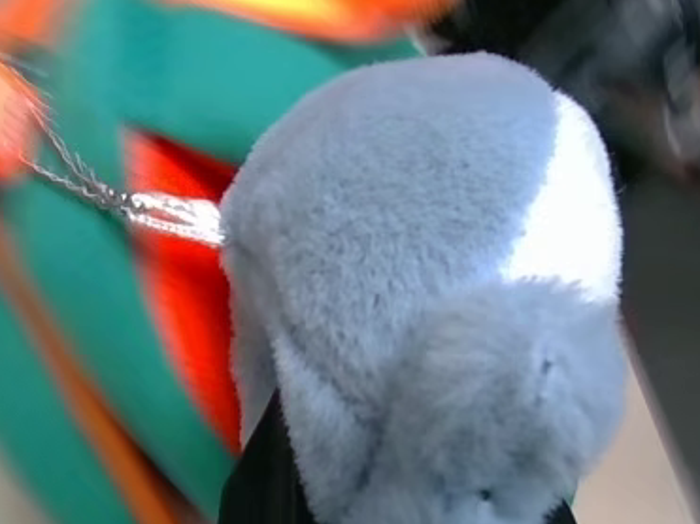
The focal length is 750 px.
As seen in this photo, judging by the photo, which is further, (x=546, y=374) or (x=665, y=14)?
(x=665, y=14)

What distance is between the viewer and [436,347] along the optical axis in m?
0.076

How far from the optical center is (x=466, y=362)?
0.243 ft

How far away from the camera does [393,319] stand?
0.080 metres

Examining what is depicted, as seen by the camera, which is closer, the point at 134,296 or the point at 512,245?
the point at 512,245

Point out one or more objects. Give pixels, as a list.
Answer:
- thin silver chain (110, 196)
- plush shark (431, 327)

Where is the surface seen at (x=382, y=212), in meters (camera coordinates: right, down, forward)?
(0.003, -0.005, 0.084)

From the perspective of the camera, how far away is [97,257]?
13.0 centimetres

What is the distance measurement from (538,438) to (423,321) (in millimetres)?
16

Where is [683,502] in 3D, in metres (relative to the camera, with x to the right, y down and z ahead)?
(0.144, 0.104, 0.320)

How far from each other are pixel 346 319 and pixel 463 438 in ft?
0.059

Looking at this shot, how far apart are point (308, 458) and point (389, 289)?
22 millimetres

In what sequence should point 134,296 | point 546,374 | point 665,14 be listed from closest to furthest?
point 546,374 → point 134,296 → point 665,14

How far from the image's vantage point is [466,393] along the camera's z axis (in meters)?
0.074

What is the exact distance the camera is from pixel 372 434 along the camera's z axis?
0.263 feet

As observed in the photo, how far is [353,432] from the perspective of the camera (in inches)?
3.18

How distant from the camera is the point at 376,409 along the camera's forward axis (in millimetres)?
80

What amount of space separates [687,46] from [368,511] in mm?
148
